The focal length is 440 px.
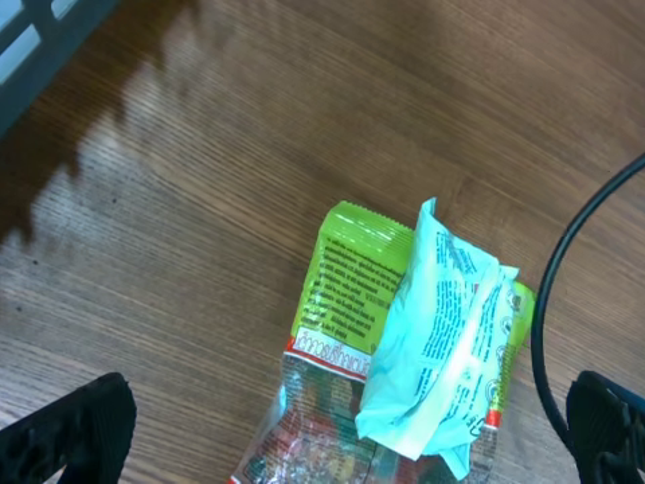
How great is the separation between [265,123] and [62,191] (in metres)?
0.108

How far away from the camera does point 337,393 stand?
208mm

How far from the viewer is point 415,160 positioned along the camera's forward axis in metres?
0.267

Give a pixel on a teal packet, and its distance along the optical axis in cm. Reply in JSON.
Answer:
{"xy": [440, 338], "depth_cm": 19.7}

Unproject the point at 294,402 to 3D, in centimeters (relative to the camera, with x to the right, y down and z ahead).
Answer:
(-1.3, 7.7, 21.0)

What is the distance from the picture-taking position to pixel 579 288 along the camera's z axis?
277 millimetres

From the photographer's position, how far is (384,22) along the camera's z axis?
28.0 cm

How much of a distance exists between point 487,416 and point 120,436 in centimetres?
15.5

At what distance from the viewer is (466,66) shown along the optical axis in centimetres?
28.8

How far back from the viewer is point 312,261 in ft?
0.757

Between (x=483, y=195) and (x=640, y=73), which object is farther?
(x=640, y=73)

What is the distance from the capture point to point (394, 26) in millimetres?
281

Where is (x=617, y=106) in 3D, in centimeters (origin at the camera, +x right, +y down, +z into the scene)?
(22.3, -10.2, 31.2)

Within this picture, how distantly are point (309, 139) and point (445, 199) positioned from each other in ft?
0.297

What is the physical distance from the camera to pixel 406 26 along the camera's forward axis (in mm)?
283

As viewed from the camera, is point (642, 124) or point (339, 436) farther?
point (642, 124)

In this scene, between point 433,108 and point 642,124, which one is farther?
point 642,124

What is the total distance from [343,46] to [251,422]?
22.3 centimetres
